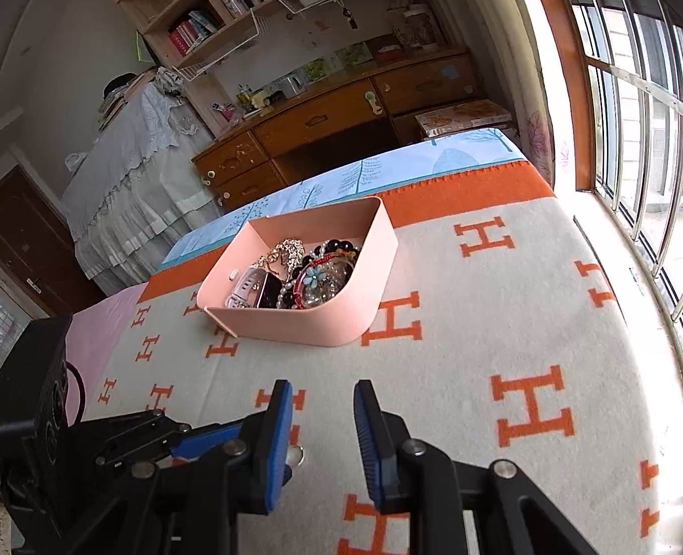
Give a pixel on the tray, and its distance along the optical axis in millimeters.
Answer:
[321, 322], 207 millimeters

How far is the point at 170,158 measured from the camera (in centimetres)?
119.8

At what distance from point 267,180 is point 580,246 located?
3.964 ft

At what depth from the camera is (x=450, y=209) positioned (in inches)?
11.10

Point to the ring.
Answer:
(296, 457)

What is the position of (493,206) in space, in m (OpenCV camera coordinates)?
(0.144, -0.069, 0.259)

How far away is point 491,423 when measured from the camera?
0.141 meters

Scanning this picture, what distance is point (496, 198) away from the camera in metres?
0.265

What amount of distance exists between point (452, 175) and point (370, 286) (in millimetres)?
190

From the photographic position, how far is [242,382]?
0.791 ft

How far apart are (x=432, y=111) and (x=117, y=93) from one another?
1.553 meters

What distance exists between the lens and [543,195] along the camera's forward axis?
24.0 centimetres

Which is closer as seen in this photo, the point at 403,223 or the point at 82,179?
the point at 403,223

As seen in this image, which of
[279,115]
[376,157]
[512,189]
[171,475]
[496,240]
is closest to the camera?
[171,475]

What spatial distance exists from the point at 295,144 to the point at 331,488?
1.140 metres

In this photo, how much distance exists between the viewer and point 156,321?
1.306 feet

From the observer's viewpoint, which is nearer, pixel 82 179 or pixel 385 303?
pixel 385 303

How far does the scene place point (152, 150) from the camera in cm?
115.5

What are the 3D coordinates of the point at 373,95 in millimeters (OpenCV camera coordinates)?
(116, -614, 895)
